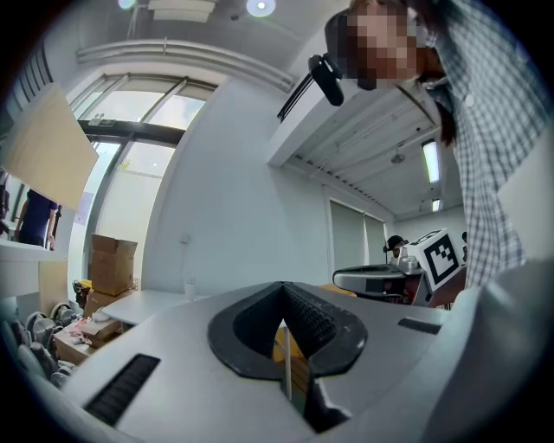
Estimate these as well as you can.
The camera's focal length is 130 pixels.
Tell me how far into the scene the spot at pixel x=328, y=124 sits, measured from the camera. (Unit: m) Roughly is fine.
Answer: ~1.4 meters.
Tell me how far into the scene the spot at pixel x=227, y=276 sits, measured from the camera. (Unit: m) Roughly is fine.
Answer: ~1.2 meters.
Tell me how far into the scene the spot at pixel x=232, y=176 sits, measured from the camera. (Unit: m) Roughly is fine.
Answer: ~1.4 meters.
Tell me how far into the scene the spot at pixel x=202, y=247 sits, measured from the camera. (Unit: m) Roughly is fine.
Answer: ~1.1 meters.
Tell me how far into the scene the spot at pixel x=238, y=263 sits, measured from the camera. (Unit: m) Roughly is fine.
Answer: ~1.3 meters.
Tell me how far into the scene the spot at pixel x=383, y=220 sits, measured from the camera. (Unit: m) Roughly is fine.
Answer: ~4.0 meters.
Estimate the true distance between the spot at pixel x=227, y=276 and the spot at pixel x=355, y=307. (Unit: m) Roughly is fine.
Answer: ~1.4 meters.
